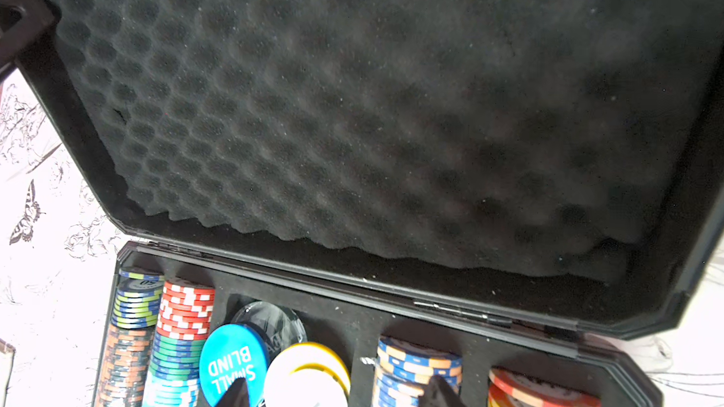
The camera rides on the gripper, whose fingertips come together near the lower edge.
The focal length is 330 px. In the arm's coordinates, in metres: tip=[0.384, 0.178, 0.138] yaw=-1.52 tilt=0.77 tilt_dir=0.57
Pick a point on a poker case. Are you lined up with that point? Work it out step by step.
Poker case: at (525, 323)
Where the gripper would land if lowered vertically: (396, 354)
Offset right in the picture ≈ 0.054 m
Offset up in the picture ≈ 0.013 m
Picture right, in the arm's axes = (cos(yaw), sin(yaw)) = (cos(-1.52), sin(-1.52)) = (0.051, -0.999)
Picture up, in the arm's axes = (-sin(yaw), cos(yaw)) = (0.999, 0.051)
Move = offset right × picture right + offset up × picture up = 0.054 × (0.051, -0.999) + 0.013 × (0.999, 0.051) = (0.016, -0.053) m
Goal = tip + move = (0.384, 0.178) + (0.016, -0.053) = (0.400, 0.125) m
Distance to move = √(0.016² + (-0.053)²) = 0.055 m
Lined up (within 0.02 m)? 0.055 ≥ 0.02, so no
